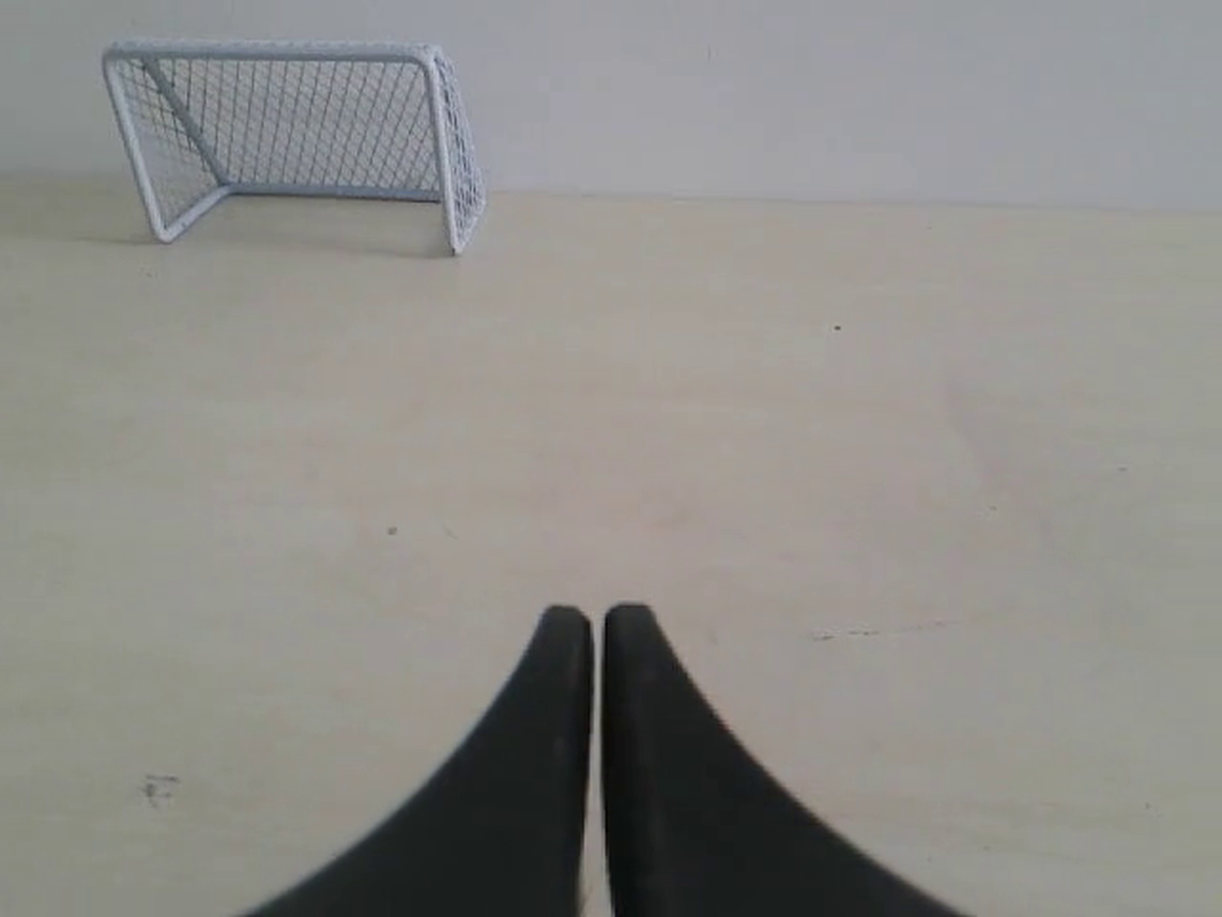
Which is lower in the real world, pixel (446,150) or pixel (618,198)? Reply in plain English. It's pixel (618,198).
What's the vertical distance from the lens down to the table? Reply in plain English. It's 269 mm up.
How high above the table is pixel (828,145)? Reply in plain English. It's 41 mm up.
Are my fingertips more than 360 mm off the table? no
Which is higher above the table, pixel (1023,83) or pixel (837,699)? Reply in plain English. Pixel (1023,83) is higher.
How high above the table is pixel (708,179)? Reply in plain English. It's 15 mm up.
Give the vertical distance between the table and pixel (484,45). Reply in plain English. Its height is 102 mm.
